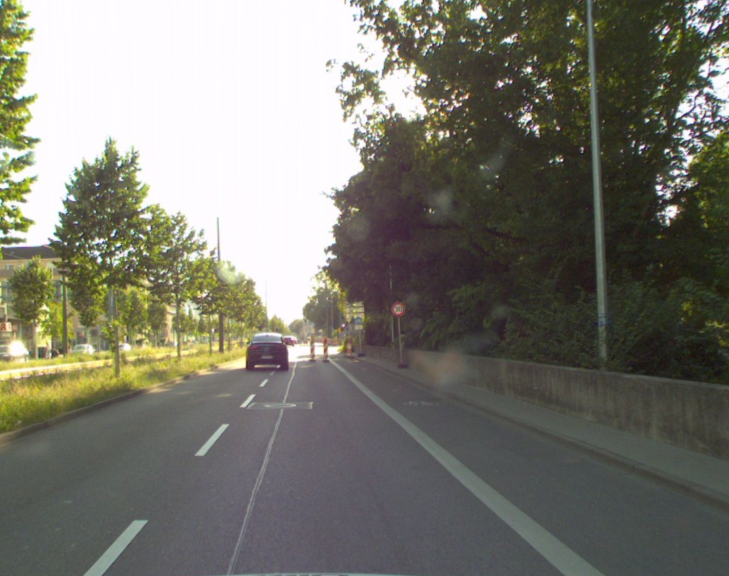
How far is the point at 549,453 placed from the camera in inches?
333

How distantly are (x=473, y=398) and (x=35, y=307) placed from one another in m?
33.3

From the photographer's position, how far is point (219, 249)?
44582 mm

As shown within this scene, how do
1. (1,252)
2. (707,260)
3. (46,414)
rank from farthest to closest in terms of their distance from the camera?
(707,260)
(46,414)
(1,252)

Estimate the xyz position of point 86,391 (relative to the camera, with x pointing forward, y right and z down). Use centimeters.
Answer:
(1505, -703, 254)

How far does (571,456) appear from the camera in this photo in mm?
8218

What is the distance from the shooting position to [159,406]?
13521 mm

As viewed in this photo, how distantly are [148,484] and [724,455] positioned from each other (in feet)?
20.5

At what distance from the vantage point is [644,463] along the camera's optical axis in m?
7.29

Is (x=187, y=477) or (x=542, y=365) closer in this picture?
(x=187, y=477)

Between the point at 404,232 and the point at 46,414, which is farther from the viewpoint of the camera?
the point at 404,232

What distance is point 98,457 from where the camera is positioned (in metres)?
7.90

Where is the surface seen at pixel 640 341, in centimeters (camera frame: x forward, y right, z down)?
(1190, 477, 97)

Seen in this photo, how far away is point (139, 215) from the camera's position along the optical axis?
18.9 metres

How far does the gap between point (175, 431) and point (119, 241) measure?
1027cm

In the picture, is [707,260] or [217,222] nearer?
[707,260]

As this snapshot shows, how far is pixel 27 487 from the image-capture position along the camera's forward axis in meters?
6.03

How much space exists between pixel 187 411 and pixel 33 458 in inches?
206

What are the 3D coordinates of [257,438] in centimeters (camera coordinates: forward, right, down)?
(939, -166, 226)

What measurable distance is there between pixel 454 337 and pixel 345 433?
1372cm

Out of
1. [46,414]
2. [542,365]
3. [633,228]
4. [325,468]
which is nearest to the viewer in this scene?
[325,468]

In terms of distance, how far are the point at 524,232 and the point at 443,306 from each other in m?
11.6

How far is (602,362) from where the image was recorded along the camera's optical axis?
441 inches
